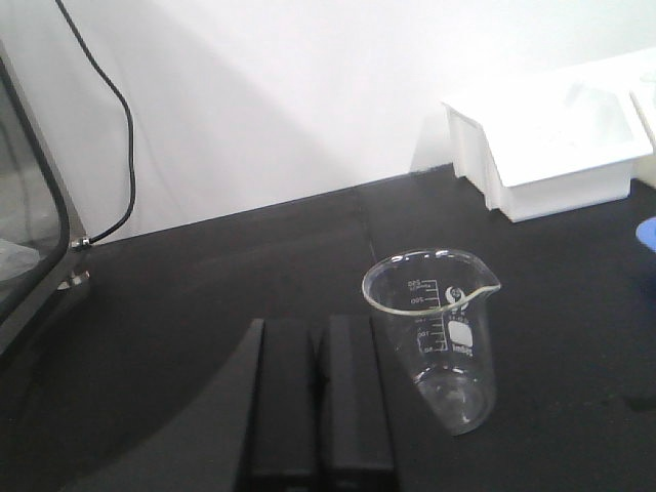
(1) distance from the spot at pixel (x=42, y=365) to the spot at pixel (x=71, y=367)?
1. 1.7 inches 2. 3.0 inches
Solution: 1
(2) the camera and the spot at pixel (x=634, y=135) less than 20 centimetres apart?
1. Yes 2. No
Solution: 2
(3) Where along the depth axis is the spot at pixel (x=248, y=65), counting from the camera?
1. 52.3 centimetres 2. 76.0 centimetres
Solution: 2
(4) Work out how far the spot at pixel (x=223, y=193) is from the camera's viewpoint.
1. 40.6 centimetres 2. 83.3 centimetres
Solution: 2
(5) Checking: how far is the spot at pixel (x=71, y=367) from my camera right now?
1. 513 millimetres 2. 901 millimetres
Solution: 1
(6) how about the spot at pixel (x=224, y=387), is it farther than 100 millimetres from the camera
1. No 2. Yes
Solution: 1
